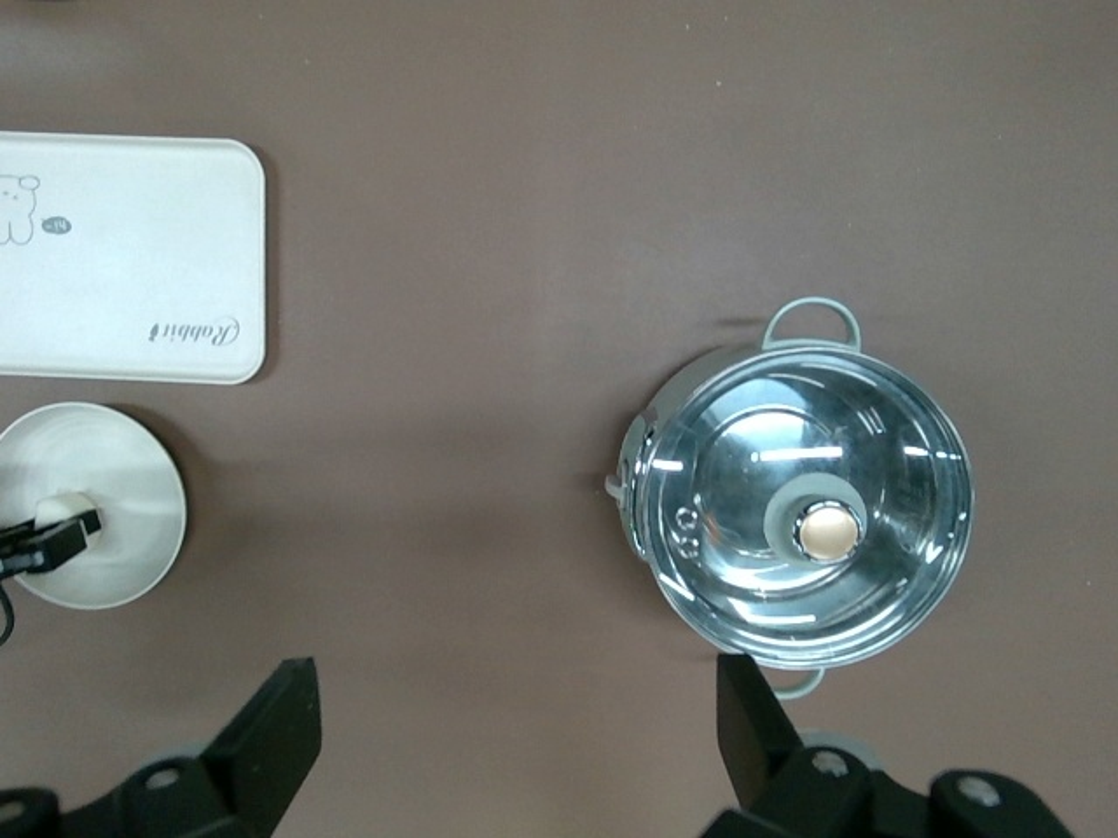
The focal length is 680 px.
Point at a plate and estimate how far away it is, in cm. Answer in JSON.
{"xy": [131, 480], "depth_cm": 64.4}
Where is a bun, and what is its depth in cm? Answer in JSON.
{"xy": [63, 507], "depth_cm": 63.0}
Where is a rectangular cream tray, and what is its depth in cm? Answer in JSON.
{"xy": [123, 254], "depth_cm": 62.0}
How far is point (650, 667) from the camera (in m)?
0.65
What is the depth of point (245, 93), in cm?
60.5
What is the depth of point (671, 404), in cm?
51.3
